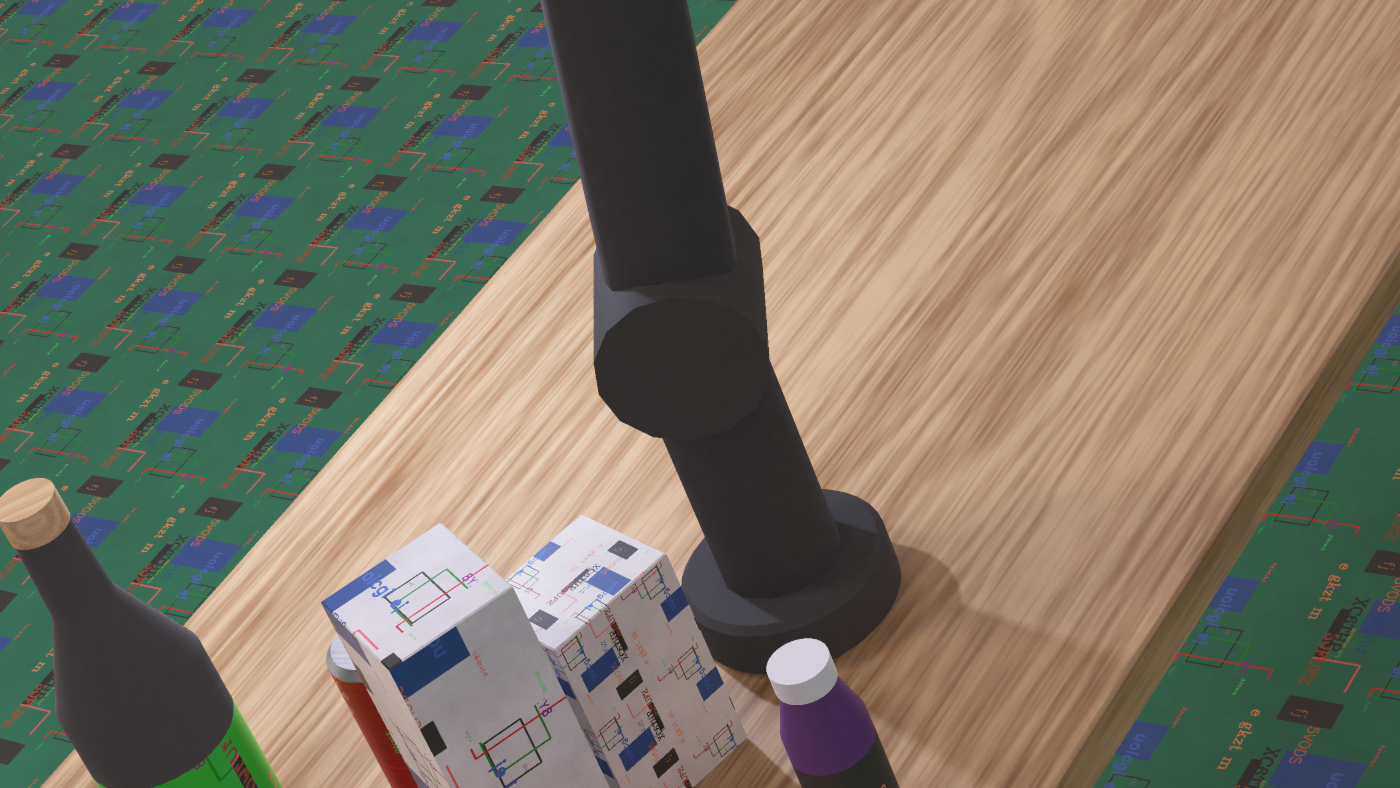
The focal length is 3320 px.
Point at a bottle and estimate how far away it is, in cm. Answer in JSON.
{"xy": [825, 722], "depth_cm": 151.5}
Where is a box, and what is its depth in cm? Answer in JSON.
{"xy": [628, 657], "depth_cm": 161.4}
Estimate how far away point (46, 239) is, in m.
3.658
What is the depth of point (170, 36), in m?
3.947
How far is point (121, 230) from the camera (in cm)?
361.8
